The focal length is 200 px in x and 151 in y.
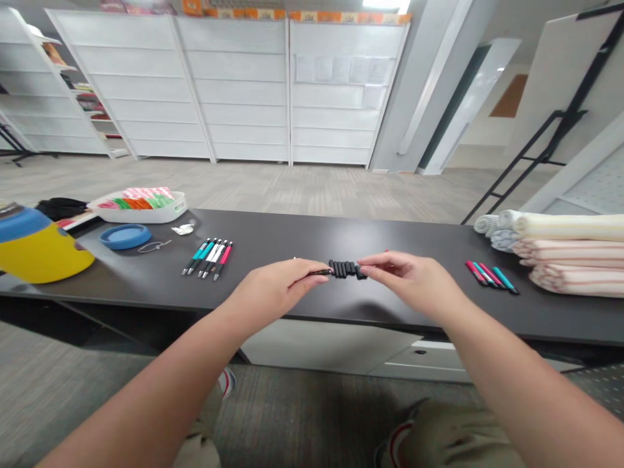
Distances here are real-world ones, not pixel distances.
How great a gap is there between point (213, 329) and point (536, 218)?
637mm

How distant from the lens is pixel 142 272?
399mm

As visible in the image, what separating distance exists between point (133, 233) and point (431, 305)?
622mm

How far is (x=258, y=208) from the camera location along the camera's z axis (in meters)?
1.81

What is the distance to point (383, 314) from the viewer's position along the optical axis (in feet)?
1.17

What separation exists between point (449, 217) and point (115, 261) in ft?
7.40

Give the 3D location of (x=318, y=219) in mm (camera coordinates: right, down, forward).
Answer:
(68, -192, 1974)

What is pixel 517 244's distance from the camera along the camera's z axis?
0.46 m

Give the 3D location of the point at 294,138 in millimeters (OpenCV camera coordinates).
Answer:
(-232, -1720, 2686)

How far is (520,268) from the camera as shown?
1.544ft

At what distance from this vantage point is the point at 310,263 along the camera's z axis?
0.26 m

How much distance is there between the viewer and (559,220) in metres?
0.41

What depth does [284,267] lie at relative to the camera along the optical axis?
247 mm

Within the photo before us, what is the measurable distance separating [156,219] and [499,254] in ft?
2.96

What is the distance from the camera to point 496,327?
220 millimetres

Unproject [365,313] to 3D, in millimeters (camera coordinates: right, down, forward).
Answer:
(95, 185, 360)

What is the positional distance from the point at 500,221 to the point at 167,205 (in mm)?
867
